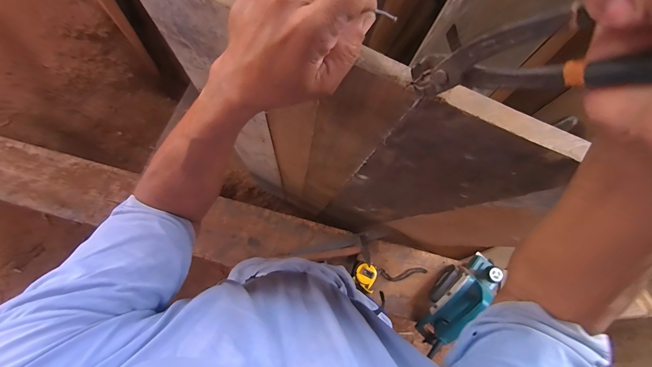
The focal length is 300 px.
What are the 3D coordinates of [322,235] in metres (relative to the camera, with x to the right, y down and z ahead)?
(-0.009, 0.147, 0.844)

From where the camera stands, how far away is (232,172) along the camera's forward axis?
1311 mm

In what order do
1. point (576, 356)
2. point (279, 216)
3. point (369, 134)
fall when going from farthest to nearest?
point (279, 216) > point (369, 134) > point (576, 356)

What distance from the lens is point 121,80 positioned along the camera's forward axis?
1185 mm

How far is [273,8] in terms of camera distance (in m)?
0.20

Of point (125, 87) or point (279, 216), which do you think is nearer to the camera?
point (279, 216)

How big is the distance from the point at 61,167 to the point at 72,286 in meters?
0.89

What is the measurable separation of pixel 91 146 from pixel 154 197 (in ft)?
4.18

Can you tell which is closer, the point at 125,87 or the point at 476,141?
the point at 476,141

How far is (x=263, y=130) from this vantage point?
52.5cm

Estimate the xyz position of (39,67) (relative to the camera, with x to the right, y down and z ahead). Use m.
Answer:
(-1.063, -0.429, 1.100)

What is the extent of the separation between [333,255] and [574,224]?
63.7cm

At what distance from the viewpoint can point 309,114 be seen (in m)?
0.37

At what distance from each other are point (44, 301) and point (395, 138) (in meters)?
0.34

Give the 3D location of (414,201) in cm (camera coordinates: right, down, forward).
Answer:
(16.9, 3.5, 56.8)

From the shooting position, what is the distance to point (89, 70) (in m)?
1.14

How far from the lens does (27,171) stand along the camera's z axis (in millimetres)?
877

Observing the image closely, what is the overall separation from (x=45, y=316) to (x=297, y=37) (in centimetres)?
26.3

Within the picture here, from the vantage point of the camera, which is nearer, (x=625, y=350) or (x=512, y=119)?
(x=512, y=119)

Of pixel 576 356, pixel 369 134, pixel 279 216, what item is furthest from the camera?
pixel 279 216

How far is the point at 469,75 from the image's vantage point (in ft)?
0.65

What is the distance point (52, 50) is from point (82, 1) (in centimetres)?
21.6

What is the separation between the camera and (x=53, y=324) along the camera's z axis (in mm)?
208
